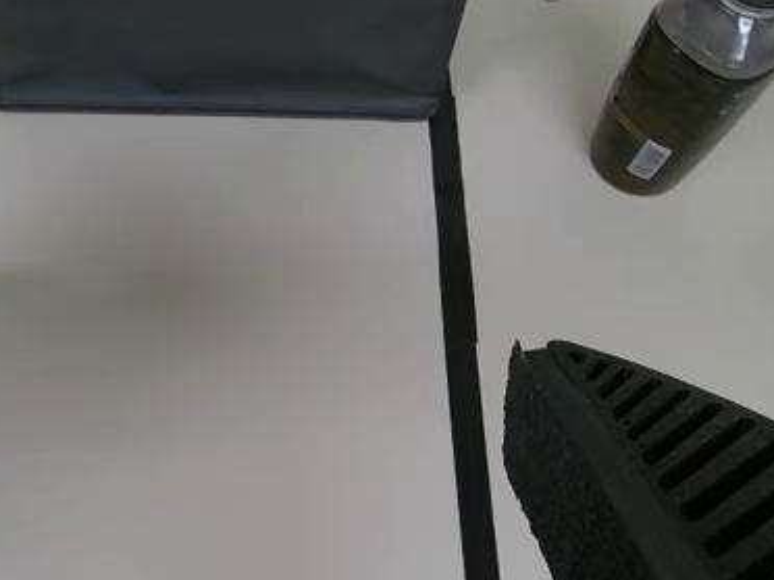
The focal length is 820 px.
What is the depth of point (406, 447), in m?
0.443
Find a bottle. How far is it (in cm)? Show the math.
Location: (725, 34)
Edges: (654, 12), (754, 99)
Apparent span = √((754 − 654)² + (99 − 12)²) = 133 px
Physical span ≈ 6.9 cm
Depth = focal length × physical span ÷ apparent span = 820 × 6.9 ÷ 133 = 42.5 cm
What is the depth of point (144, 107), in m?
0.534
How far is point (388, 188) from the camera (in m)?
0.515
